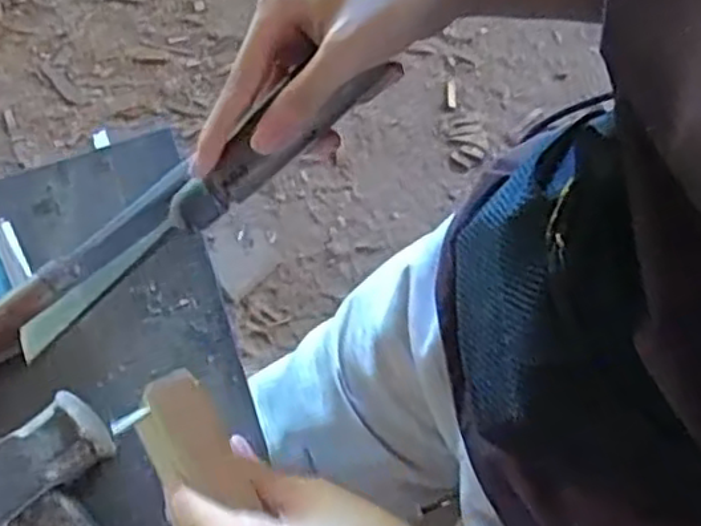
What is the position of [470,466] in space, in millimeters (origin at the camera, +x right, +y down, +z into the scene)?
(77, 131, 531)

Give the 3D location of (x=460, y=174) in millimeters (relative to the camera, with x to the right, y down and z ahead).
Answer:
(189, -153, 1414)

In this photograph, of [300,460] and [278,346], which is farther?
[278,346]

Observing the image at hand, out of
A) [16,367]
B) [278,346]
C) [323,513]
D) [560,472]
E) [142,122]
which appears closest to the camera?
[323,513]

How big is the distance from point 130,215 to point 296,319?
0.79 m

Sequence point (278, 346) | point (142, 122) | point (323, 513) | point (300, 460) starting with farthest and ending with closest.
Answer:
point (142, 122) > point (278, 346) > point (300, 460) > point (323, 513)

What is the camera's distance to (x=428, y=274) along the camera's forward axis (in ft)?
1.87

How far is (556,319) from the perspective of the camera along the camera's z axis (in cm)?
43.3

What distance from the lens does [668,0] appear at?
1.054ft

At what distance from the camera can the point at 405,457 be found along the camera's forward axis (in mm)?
597

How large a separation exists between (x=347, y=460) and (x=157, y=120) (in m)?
1.03

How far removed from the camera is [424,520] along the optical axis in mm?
613

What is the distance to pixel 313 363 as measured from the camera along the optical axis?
614mm

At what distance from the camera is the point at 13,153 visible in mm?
1450

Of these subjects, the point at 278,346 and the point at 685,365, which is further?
the point at 278,346

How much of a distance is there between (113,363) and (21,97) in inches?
44.57

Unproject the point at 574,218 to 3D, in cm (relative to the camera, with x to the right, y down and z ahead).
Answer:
(11.2, -2.3, 41.4)

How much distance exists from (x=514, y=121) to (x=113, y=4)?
806mm

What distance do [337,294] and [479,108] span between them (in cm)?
40.7

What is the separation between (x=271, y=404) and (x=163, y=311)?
0.12m

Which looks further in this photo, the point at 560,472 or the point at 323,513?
the point at 560,472

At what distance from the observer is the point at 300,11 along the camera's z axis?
0.37m

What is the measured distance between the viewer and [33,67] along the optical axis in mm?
1510
